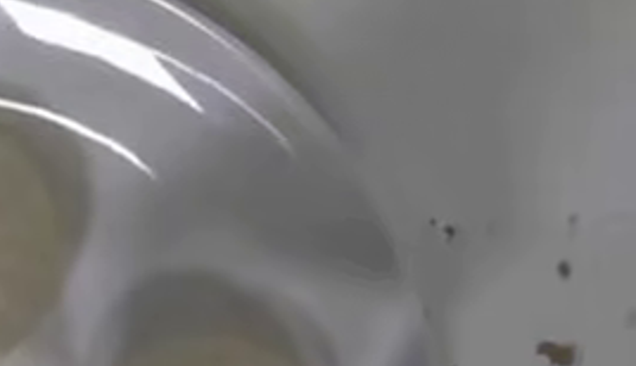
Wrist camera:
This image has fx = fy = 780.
Tell me how far into the scene the spot at x=354, y=188 sits, measured from the camera. I need it in mm. Digits only. Answer: 251
Tell me how far into the scene the spot at x=290, y=212 sits, measured from the camera. I need it in mm. Digits only. Answer: 250
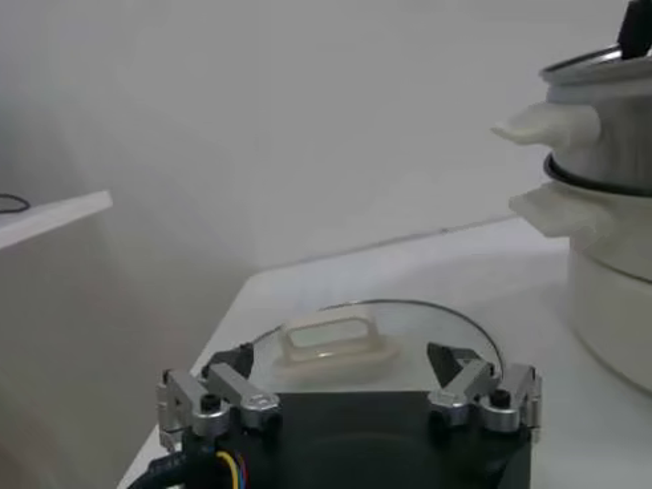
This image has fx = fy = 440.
Tell me how far into the scene the spot at x=554, y=355 sits, measured from the camera. I need it in mm. Digits only. Answer: 366
Tell me how far into the scene the spot at x=177, y=32 sits, measured from the camera. I need it in mm. Digits only. Answer: 637
